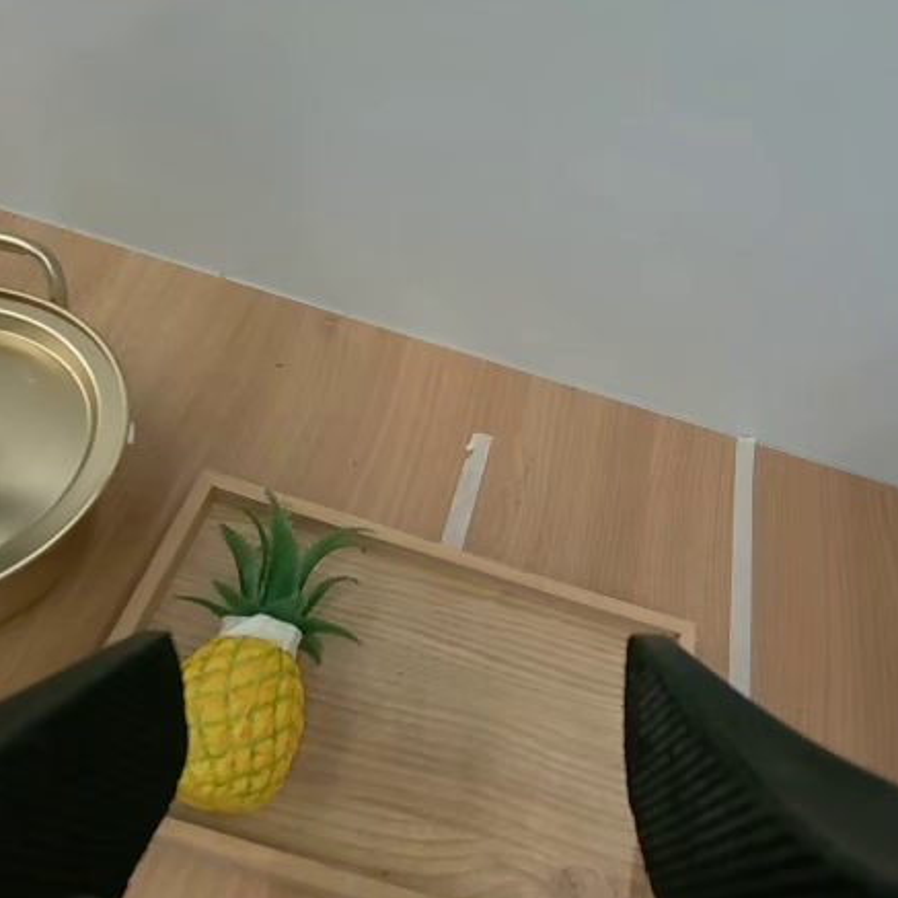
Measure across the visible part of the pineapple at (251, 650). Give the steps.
True size ≈ 10.7 cm
Opposite edges: (178, 796), (302, 552)
Size in the image = √((302 - 178)² + (796 - 552)²) = 274 px
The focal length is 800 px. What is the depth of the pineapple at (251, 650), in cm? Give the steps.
Depth = focal length · true size / size in the image = 800 · 10.7 / 274 = 31.2 cm
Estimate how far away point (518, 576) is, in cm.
39.6
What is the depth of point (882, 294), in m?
0.405
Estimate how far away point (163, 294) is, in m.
0.483
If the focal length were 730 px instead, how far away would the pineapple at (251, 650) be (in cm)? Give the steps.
Depth = focal length · true size / size in the image = 730 · 10.7 / 274 = 28.5 cm
